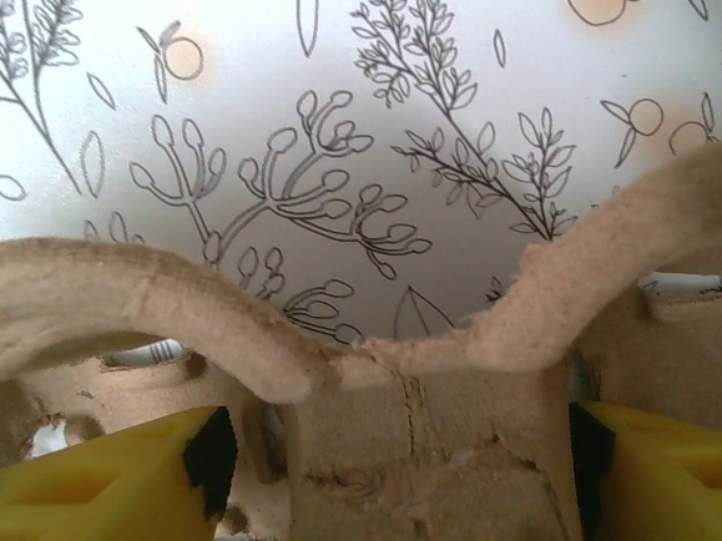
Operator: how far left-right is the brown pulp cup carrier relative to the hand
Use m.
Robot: Close to 0.004 metres to the right.
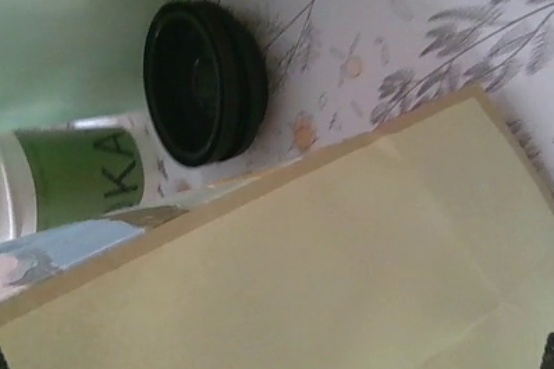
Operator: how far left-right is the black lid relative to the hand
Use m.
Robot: Close to 0.025 metres to the left.
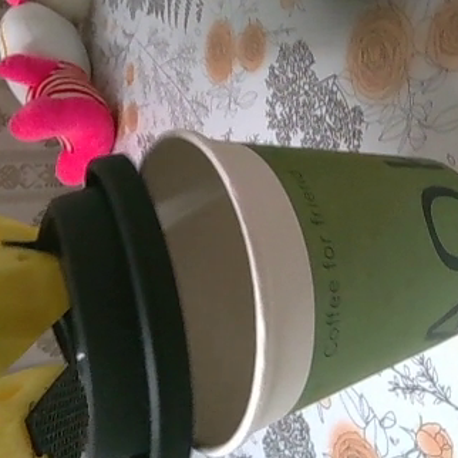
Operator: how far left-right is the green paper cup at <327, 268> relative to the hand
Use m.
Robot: Close to 0.012 metres to the right.
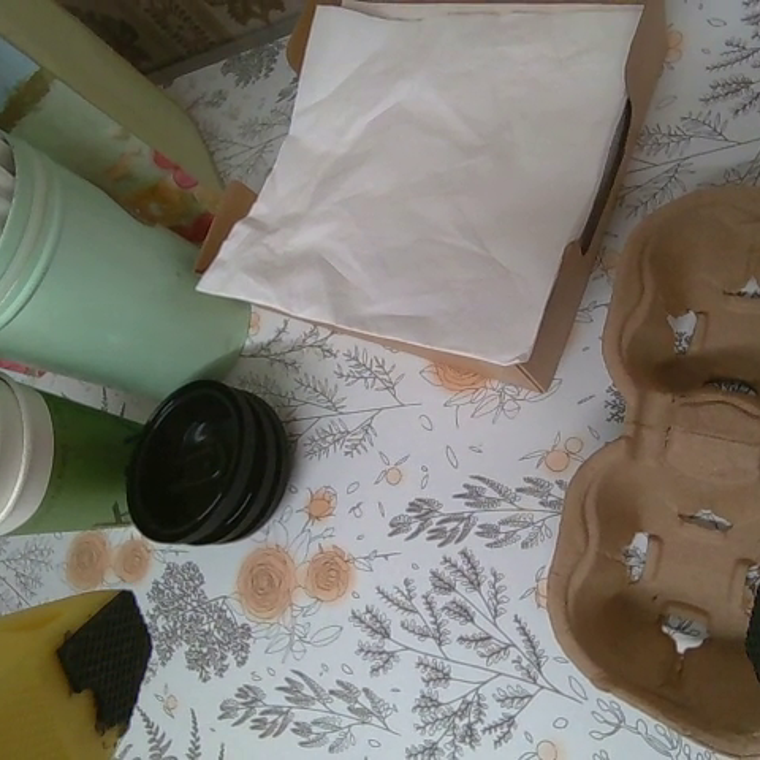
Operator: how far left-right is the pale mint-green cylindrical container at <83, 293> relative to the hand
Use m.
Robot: Close to 0.175 metres to the left.
